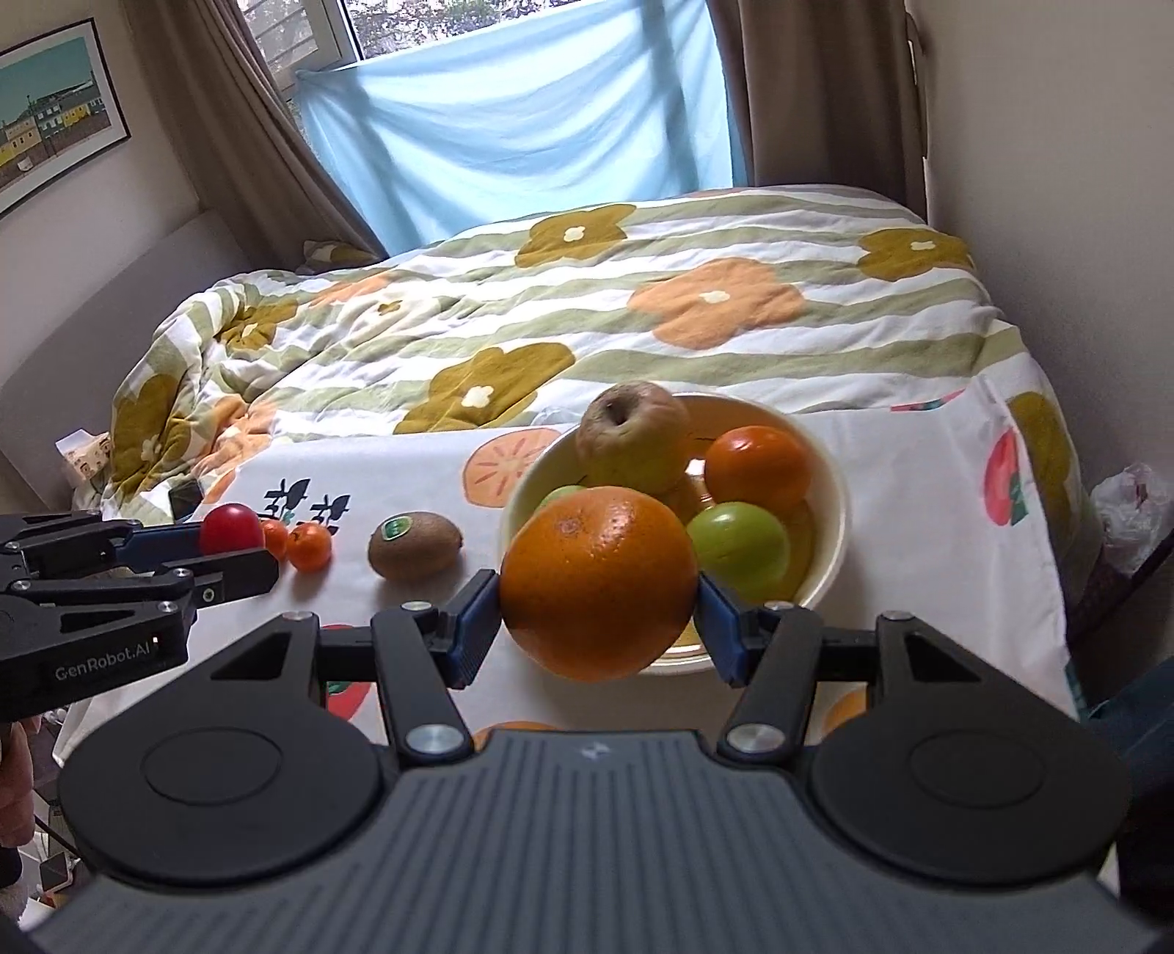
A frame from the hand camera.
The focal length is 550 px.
Moving the kiwi horizontally to reach the bowl near 835,505: right or left?

Right.

Is the kiwi more than 0.035 m in width? Answer yes or no.

Yes.

